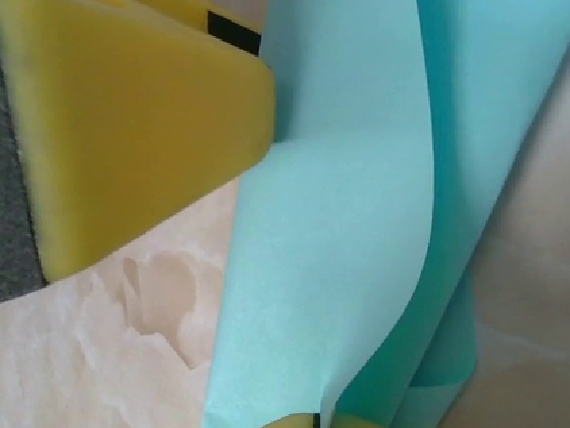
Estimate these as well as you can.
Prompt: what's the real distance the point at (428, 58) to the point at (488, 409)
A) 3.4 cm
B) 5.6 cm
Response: B) 5.6 cm

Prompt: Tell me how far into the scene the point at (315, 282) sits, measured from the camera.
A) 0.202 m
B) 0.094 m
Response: B) 0.094 m

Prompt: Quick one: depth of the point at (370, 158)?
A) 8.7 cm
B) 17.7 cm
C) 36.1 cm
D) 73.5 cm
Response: A) 8.7 cm

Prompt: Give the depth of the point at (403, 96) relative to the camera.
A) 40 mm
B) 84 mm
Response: B) 84 mm

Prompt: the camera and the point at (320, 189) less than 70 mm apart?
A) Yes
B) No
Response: B) No

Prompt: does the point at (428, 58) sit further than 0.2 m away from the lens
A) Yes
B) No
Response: B) No

